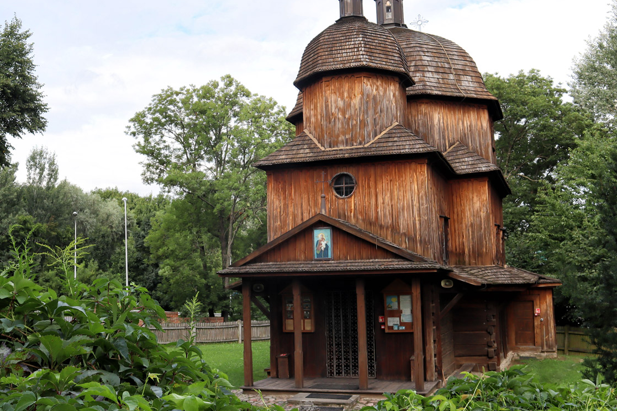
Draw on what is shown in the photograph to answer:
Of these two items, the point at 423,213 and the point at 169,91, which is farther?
the point at 169,91

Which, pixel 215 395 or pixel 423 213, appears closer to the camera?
pixel 215 395

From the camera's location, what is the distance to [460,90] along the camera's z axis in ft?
85.1

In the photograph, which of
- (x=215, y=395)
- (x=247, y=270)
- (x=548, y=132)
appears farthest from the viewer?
(x=548, y=132)

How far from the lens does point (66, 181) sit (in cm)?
5290

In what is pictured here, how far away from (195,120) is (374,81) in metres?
24.8

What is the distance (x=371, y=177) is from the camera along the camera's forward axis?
64.4 ft

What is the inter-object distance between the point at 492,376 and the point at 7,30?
29458mm

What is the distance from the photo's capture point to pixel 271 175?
2056 cm

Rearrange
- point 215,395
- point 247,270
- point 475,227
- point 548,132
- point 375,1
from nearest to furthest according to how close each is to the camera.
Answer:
point 215,395 → point 247,270 → point 475,227 → point 375,1 → point 548,132

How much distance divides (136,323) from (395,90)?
1877 cm

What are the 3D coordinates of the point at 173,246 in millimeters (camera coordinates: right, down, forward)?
(-8965, 2738, 43238)

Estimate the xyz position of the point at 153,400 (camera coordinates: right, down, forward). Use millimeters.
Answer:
(-519, 652, 2191)

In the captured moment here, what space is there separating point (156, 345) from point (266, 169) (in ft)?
59.2

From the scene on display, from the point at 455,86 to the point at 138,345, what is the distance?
24.7 metres

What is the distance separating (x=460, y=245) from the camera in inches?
973

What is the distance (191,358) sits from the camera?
2.70 meters

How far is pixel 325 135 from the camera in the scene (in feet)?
67.1

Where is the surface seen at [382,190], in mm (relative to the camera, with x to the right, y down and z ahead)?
(2063, -453, 19507)

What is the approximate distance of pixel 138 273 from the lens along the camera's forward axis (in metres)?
51.0

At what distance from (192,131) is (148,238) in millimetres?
8139

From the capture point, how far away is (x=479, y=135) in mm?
26343
